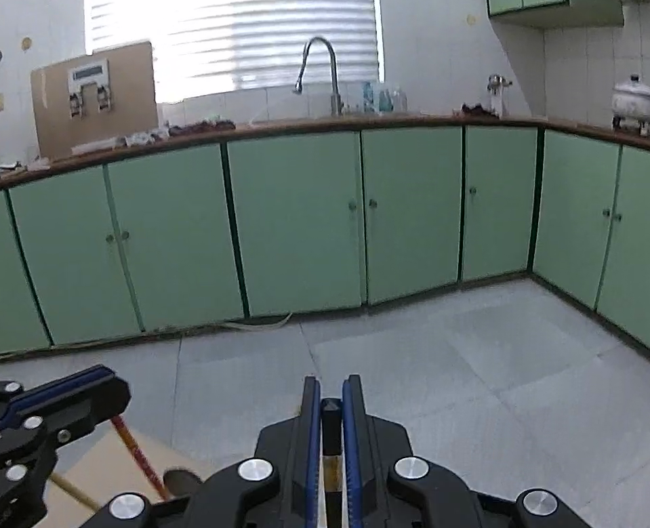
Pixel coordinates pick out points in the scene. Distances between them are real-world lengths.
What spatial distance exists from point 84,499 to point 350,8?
2170mm

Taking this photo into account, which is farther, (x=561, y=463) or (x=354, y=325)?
(x=354, y=325)

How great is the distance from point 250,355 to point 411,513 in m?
1.484

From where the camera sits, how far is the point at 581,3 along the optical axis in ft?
4.489

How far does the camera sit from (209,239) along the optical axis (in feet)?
4.896

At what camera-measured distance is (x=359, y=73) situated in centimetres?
193.8

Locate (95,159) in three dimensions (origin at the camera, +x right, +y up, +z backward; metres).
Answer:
(-0.810, 0.377, -1.286)

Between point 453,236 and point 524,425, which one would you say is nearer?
point 524,425

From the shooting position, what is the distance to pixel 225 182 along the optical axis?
1434 millimetres

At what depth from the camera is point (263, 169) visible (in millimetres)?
1444

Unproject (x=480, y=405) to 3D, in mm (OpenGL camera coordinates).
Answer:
(474, -429, -1157)

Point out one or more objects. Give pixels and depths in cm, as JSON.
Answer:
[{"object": "brown countertop", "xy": [398, 122], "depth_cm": 148.7}]

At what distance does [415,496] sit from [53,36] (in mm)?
2248

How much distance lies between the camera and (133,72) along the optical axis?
4.612 ft

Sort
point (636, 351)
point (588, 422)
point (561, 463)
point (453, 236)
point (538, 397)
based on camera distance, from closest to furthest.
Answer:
point (561, 463)
point (588, 422)
point (538, 397)
point (636, 351)
point (453, 236)

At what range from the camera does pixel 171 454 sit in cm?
42.2

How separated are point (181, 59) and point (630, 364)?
2.297 meters

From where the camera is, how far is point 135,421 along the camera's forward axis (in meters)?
1.154
